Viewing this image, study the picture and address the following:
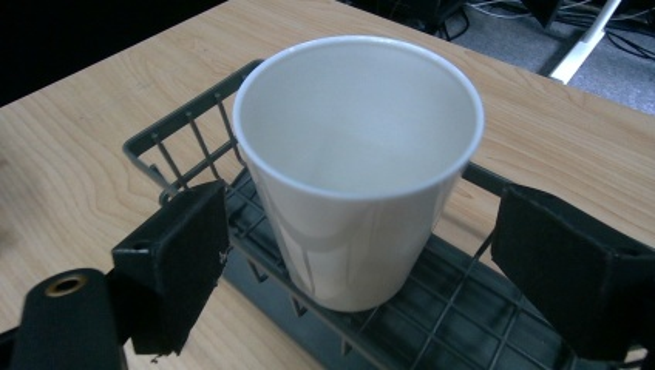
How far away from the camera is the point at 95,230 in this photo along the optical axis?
24.7cm

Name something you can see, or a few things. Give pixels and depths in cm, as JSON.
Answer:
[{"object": "cup", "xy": [359, 168], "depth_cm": 15.6}]

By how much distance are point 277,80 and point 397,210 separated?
65 millimetres

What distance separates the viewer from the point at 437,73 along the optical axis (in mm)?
113

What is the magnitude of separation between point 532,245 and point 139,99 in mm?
368

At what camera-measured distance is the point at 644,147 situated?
287 mm

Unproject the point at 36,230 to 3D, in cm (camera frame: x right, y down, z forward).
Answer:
(-21.7, 3.4, 24.9)

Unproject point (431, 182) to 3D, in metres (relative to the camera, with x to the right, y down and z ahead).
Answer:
(0.025, 0.000, 0.079)

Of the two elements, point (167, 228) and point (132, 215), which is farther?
point (132, 215)

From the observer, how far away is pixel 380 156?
0.150 m

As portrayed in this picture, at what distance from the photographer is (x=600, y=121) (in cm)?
30.8

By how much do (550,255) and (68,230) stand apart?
0.979 ft

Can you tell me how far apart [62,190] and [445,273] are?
29.6 centimetres

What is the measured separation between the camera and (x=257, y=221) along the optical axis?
0.221m

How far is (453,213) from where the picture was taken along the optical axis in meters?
0.249

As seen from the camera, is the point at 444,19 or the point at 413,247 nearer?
the point at 413,247

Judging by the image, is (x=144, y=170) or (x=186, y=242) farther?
(x=144, y=170)

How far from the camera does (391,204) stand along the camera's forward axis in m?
0.080
